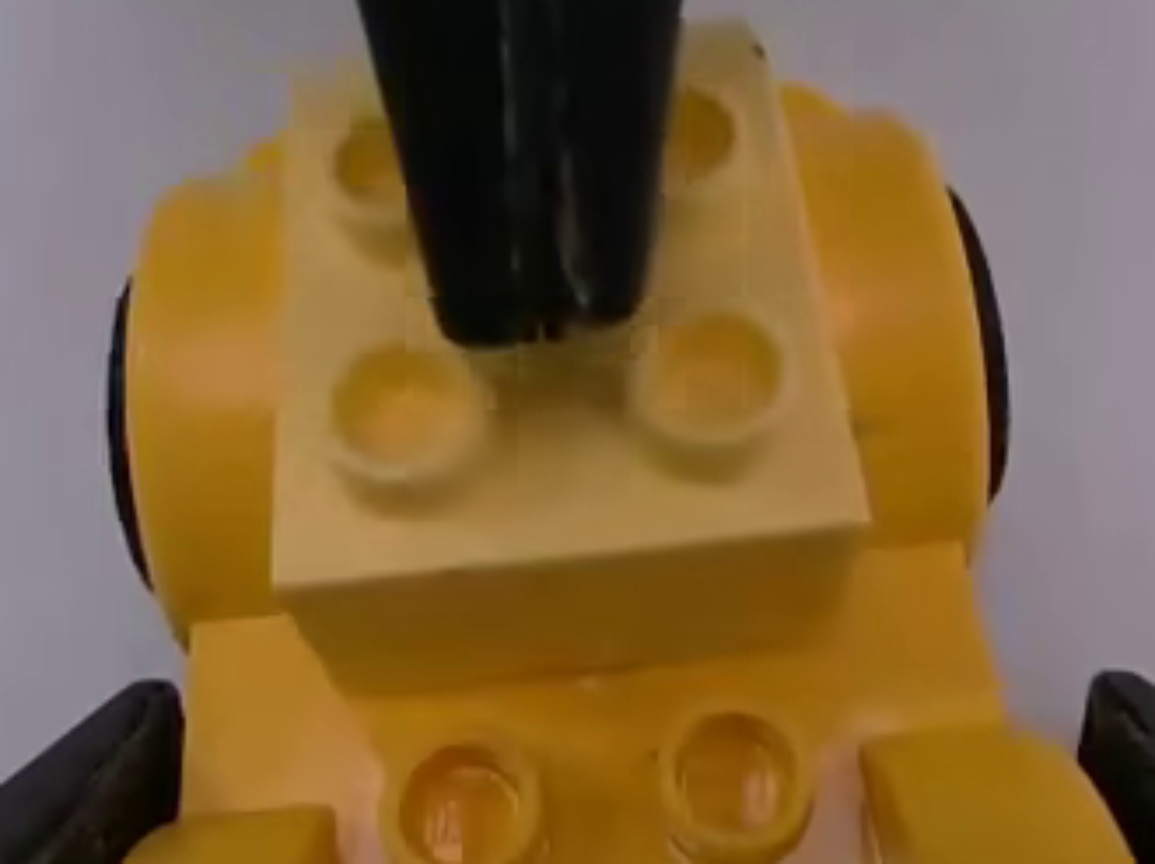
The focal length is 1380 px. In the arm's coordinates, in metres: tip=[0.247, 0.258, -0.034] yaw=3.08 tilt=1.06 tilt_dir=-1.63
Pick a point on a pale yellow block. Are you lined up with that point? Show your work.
Pale yellow block: at (561, 477)
Spot straight below the gripper: (644, 760)
Offset right in the picture ≈ -0.004 m
Offset up in the picture ≈ 0.008 m
Picture right, in the arm's axes = (cos(yaw), sin(yaw)) = (cos(3.08), sin(3.08)) = (-0.998, 0.062)
Picture up, in the arm's axes = (-sin(yaw), cos(yaw)) = (-0.062, -0.998)
Move = offset right · picture right + offset up · picture up = -0.004 · (-0.998, 0.062) + 0.008 · (-0.062, -0.998) = (0.003, -0.008) m
Goal = tip + move = (0.247, 0.258) + (0.003, -0.008) = (0.250, 0.250) m
Distance to move = √(0.003² + (-0.008)²) = 0.009 m
Lined up (within 0.02 m)? 0.009 < 0.02, so yes
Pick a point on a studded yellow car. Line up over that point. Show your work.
Studded yellow car: at (302, 697)
Spot straight below the gripper: (644, 760)
Offset right in the picture ≈ -0.021 m
Offset up in the picture ≈ 0.002 m
Picture right, in the arm's axes = (cos(yaw), sin(yaw)) = (cos(3.08), sin(3.08)) = (-0.998, 0.062)
Picture up, in the arm's axes = (-sin(yaw), cos(yaw)) = (-0.062, -0.998)
Move = offset right · picture right + offset up · picture up = -0.021 · (-0.998, 0.062) + 0.002 · (-0.062, -0.998) = (0.021, -0.003) m
Goal = tip + move = (0.247, 0.258) + (0.021, -0.003) = (0.268, 0.255) m
Distance to move = √(0.021² + (-0.003)²) = 0.021 m
Lined up before the move (within 0.02 m)? 0.021 ≥ 0.02, so no
